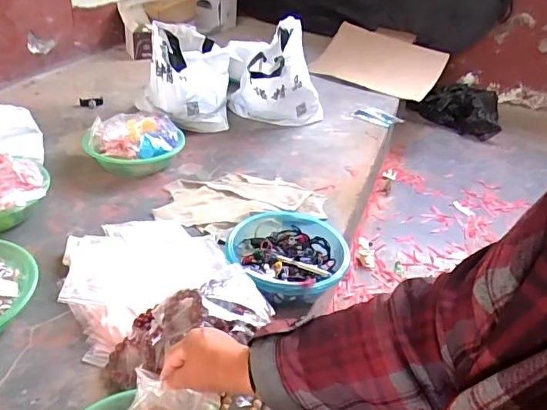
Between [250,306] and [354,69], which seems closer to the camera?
[250,306]

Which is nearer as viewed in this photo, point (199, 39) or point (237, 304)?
point (237, 304)

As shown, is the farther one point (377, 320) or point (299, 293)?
point (299, 293)

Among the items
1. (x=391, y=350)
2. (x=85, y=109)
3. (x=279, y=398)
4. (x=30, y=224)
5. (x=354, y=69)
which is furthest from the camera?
(x=354, y=69)

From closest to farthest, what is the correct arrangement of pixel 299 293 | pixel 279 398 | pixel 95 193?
1. pixel 279 398
2. pixel 299 293
3. pixel 95 193

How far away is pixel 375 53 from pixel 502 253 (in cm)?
204.9

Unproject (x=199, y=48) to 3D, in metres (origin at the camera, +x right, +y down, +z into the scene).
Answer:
(-0.245, -0.516, 1.573)

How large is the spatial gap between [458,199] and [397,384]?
132.2 centimetres

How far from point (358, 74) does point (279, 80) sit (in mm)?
864

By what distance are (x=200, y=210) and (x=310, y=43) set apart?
5.830ft

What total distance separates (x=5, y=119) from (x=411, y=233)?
1.180 meters

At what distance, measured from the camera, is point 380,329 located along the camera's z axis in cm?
41.0

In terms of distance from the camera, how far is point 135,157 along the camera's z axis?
1.132 m

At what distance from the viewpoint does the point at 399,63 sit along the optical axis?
2178mm

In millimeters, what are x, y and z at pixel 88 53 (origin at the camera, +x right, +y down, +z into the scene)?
(-736, -602, 1899)

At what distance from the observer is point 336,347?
0.432 metres

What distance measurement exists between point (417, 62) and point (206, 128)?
3.988 ft

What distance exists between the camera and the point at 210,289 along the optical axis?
2.239 feet

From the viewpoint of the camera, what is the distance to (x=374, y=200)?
1547 millimetres

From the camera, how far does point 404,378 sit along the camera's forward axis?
396mm

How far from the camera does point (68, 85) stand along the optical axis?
5.522 ft

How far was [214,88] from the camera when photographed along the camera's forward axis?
58.18 inches

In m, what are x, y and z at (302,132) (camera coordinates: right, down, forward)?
(0.091, -0.228, 1.513)
